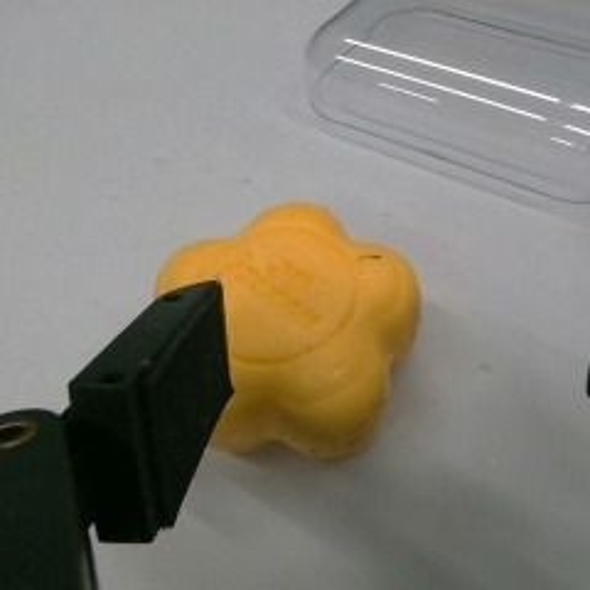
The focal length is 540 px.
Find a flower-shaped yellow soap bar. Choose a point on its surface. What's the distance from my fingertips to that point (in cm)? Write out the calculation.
Where the fingertips would meet: pixel (404, 335), depth: about 11.2 cm
Flower-shaped yellow soap bar: pixel (318, 288), depth: about 12.0 cm
Forward = object depth - fingertip depth = 12.0 - 11.2 = 0.8 cm
Right of the fingertips: about -1.9 cm
Down from the fingertips: about -1.0 cm
Distance = sqrt(forward^2 + right^2 + down^2) = sqrt(0.8^2 + (-1.9)^2 + (-1.0)^2) = 2.3 cm
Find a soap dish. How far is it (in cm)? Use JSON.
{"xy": [510, 89], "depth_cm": 21.7}
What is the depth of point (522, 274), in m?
0.16
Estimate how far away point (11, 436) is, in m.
0.07
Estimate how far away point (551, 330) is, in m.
0.15
